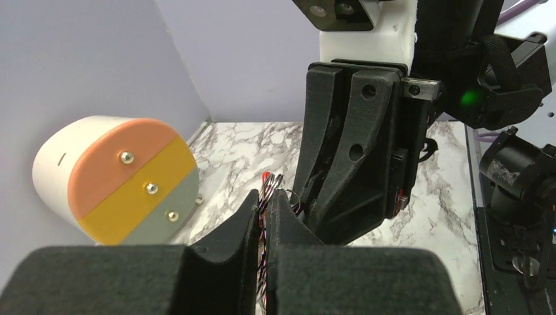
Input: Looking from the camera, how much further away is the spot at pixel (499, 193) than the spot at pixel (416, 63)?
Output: 0.195 meters
